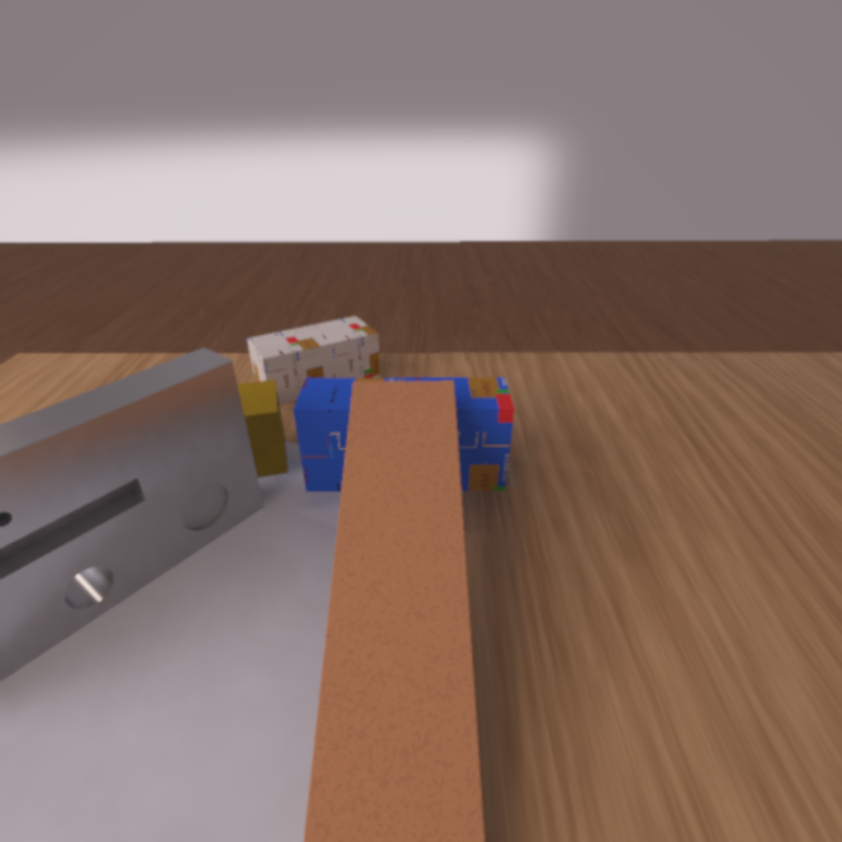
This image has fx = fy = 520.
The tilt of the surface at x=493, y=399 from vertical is 90 deg.
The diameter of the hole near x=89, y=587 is 2 centimeters.
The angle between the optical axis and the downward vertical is 57 deg.
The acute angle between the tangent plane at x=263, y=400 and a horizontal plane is 0 deg.
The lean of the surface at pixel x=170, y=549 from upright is 0 deg.
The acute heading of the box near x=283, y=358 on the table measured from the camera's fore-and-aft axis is 60 deg.
